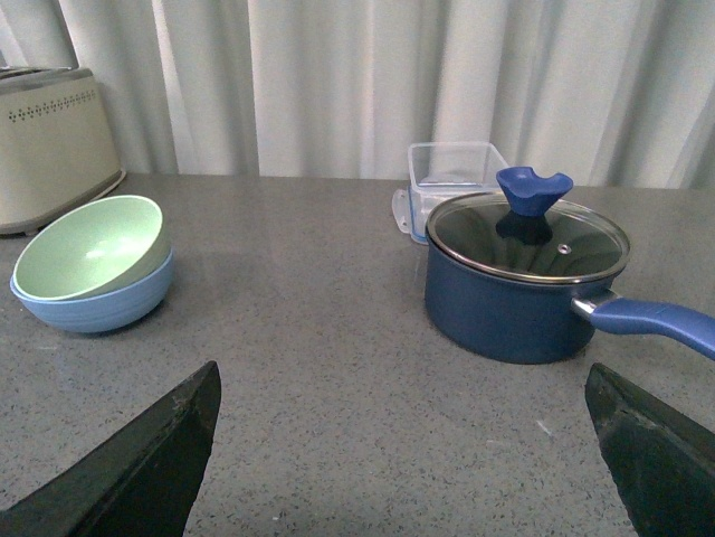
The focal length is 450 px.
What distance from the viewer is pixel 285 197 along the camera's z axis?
0.700 metres

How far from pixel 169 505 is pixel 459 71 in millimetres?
705

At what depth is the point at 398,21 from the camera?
0.639m

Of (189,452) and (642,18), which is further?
(642,18)

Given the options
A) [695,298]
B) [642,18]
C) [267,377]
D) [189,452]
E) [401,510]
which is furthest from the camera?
[642,18]

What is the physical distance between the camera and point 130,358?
0.381 meters

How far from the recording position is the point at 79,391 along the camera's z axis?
0.349m

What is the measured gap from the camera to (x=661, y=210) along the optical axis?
659 millimetres

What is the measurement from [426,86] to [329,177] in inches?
8.79

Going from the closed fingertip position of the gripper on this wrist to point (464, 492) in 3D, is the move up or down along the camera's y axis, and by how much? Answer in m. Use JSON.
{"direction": "down", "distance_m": 0.114}

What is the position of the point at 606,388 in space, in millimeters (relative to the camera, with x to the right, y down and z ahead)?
(52, 24, 93)

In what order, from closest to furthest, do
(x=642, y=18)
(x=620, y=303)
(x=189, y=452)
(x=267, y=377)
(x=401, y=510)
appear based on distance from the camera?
1. (x=189, y=452)
2. (x=401, y=510)
3. (x=620, y=303)
4. (x=267, y=377)
5. (x=642, y=18)

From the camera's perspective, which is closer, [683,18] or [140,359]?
[140,359]

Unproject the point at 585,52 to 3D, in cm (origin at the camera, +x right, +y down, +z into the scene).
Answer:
(33.2, -32.3, 64.2)

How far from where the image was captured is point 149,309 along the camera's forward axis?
1.355 feet

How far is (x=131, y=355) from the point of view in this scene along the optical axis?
38.5 cm

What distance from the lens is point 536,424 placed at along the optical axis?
32.0 cm

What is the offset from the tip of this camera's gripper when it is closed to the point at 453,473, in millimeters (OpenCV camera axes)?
(54, 107, 187)

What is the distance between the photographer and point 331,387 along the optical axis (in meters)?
0.351

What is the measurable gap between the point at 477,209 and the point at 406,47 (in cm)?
36.2

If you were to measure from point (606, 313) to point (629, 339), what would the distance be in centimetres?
12.3

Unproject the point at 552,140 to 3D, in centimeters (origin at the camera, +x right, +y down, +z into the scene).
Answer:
(31.4, -21.5, 71.6)

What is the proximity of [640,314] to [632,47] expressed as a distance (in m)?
0.555

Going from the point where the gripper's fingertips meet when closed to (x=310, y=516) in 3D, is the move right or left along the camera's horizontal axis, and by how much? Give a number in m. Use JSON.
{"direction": "left", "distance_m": 0.037}

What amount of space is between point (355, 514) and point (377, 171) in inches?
23.52

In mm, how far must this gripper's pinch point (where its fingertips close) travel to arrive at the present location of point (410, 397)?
254

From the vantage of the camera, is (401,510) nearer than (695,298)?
Yes
